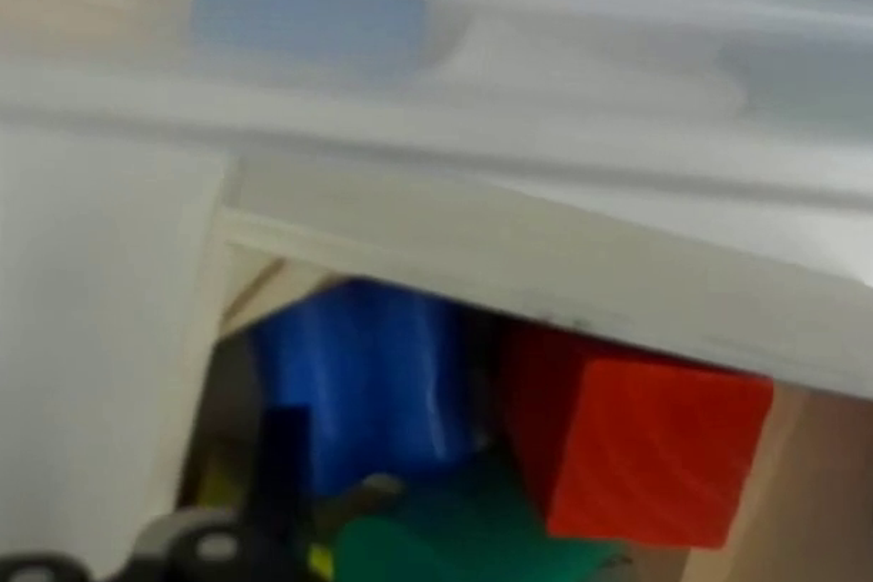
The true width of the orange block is 1.4 inches.
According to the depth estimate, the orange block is 5.4 inches from the camera.
